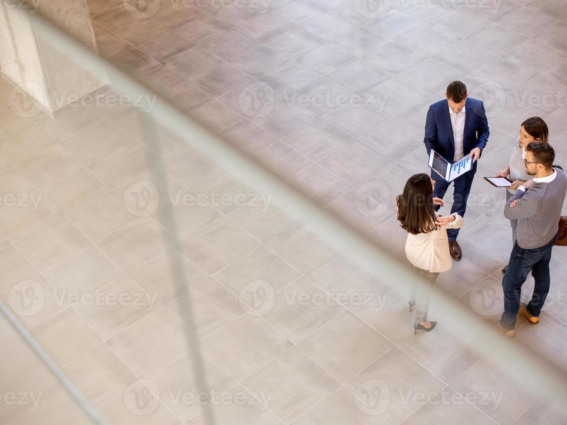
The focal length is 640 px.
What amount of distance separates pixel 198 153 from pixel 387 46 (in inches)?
257

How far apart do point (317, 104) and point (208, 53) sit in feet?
5.23

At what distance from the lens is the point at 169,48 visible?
7351 mm

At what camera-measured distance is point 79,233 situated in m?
1.33

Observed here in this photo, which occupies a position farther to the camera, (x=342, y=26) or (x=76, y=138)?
(x=342, y=26)

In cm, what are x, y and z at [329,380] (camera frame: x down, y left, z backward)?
(79, -22, -300)

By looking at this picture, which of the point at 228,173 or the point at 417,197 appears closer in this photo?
the point at 228,173

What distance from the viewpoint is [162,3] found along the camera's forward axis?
8203 millimetres

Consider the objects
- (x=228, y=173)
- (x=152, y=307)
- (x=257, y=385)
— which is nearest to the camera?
(x=228, y=173)

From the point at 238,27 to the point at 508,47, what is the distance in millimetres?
3135

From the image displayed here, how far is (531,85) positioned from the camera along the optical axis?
260 inches

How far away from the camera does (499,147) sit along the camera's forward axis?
19.1 feet

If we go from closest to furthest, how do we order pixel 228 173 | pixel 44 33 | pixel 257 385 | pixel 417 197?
pixel 228 173, pixel 44 33, pixel 257 385, pixel 417 197

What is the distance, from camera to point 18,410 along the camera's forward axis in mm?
1317

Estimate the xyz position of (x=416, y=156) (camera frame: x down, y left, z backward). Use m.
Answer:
(-0.51, -1.20, -5.78)

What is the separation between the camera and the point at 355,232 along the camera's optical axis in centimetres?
88

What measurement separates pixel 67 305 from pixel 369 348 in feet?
2.39

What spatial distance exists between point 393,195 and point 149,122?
4301 millimetres

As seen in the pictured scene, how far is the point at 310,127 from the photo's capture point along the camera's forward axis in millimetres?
6151

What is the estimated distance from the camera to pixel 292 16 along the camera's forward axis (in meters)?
7.84

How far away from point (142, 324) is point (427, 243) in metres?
2.35

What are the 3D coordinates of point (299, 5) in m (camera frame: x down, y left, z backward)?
(-2.61, -0.20, -8.05)

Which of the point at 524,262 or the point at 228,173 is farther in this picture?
the point at 524,262
